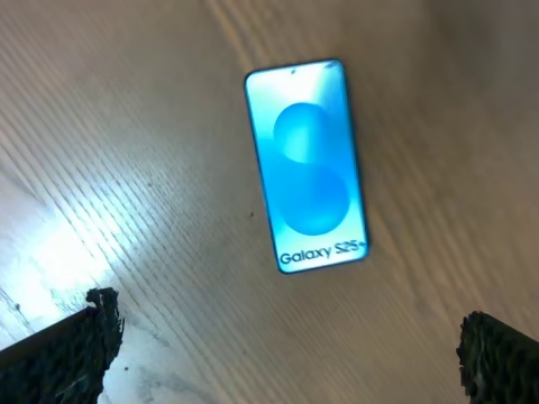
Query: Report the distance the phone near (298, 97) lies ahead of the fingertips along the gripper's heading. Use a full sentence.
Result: The phone near (298, 97) lies ahead of the gripper tips, along the gripper axis, by 21 centimeters.
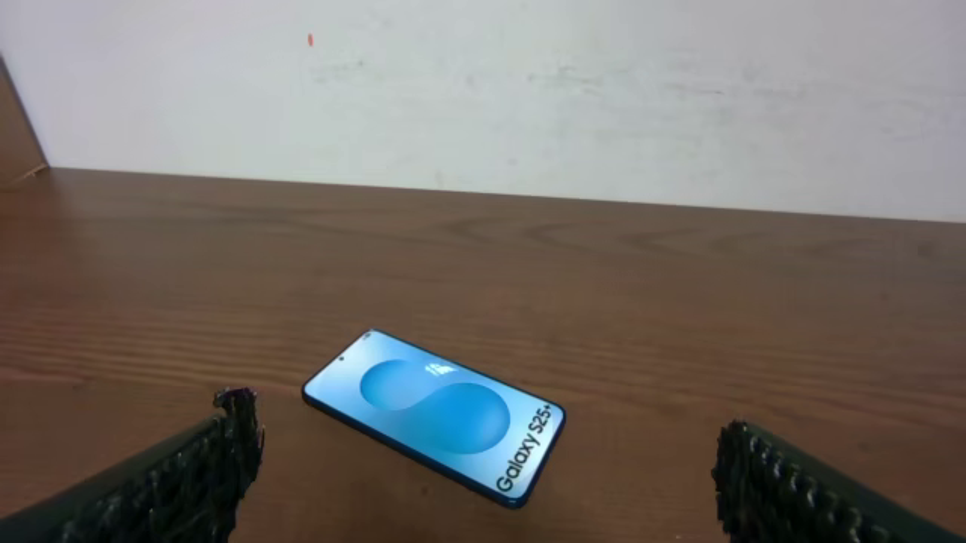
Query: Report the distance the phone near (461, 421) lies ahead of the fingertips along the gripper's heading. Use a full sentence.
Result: The phone near (461, 421) lies ahead of the gripper tips, along the gripper axis, by 16 centimeters.
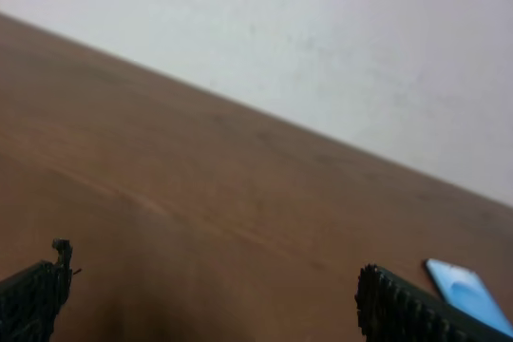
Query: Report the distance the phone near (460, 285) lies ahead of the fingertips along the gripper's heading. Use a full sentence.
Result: The phone near (460, 285) lies ahead of the gripper tips, along the gripper axis, by 20 centimeters.
